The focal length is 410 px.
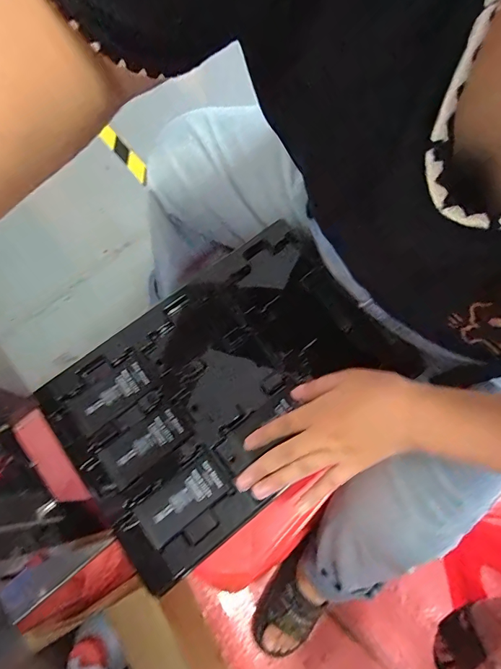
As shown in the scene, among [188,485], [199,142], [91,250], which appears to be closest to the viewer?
[188,485]

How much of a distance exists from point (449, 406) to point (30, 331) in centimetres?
99.8

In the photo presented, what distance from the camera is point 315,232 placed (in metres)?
0.444

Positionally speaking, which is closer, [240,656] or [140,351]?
[140,351]

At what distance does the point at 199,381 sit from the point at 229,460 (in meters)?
0.083

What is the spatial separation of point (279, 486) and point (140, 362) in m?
0.186

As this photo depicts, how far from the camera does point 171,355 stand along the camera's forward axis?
43.0 cm

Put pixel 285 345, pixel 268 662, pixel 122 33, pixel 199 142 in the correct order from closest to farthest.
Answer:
pixel 122 33
pixel 285 345
pixel 199 142
pixel 268 662

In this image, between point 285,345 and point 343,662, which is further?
point 343,662

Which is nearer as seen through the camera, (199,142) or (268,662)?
(199,142)

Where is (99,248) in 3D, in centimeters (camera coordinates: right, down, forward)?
(-40.6, -23.2, 110.8)

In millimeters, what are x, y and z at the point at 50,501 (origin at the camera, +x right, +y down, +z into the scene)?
(-162, 135, 334)

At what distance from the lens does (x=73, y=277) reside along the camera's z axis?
1.082 metres

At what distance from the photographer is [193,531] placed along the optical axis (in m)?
0.372

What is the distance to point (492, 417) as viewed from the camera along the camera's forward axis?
0.297m

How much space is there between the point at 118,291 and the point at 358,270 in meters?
0.883

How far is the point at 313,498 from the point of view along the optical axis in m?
0.368

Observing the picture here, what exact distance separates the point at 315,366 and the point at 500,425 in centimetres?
17.0

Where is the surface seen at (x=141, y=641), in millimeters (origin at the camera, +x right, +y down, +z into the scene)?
(-138, 388, 522)

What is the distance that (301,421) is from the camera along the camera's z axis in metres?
0.373

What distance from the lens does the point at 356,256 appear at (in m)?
0.401

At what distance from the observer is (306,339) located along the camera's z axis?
42.9 cm

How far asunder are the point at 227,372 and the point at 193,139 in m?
0.327
